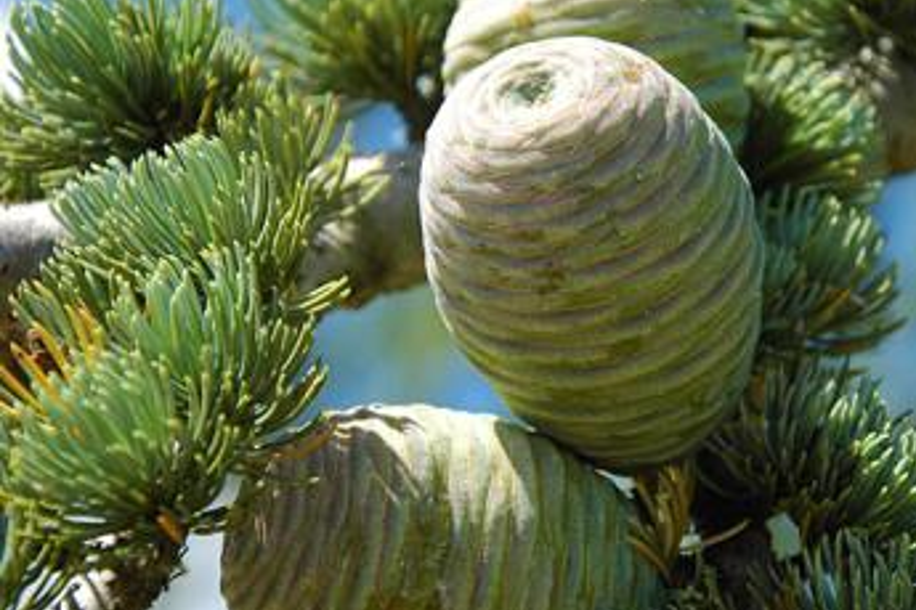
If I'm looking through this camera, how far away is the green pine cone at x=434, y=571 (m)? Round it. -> It's 0.50 m away.
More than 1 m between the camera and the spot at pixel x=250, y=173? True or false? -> false
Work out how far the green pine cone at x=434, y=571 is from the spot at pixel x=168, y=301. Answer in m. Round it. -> I'd say 0.06 m.
